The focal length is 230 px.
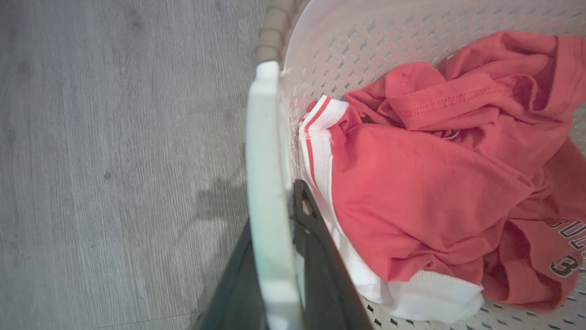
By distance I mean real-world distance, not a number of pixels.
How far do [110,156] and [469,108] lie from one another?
45.1cm

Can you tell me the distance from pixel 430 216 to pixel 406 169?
0.04 metres

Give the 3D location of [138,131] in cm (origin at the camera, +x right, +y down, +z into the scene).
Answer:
(-24.2, -4.3, 34.9)

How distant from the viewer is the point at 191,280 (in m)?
0.35

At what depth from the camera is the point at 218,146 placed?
0.36 meters

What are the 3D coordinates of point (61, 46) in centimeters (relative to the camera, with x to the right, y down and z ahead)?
(-38.2, -18.6, 34.9)

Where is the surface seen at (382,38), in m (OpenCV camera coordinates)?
(0.057, -0.075, 0.139)

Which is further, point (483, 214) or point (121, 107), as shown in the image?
point (121, 107)

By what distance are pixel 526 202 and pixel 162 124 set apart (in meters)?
0.44

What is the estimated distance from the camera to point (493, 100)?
0.482 ft

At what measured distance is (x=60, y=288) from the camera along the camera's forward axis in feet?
1.08

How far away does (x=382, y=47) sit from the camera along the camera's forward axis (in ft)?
0.48

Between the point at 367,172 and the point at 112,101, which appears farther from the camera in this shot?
the point at 112,101

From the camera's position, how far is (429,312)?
15.3cm

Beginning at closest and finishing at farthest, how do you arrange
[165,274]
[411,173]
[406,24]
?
[406,24], [411,173], [165,274]

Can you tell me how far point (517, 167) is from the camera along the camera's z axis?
15.5cm

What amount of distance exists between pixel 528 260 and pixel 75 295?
1.840 feet

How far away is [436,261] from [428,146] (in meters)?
0.08

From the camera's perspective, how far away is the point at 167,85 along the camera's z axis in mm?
355

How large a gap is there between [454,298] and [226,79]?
379mm

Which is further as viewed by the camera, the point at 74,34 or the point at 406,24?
the point at 74,34

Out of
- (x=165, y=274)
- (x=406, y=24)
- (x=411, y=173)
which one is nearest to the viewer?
(x=406, y=24)

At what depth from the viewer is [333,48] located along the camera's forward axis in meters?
0.13
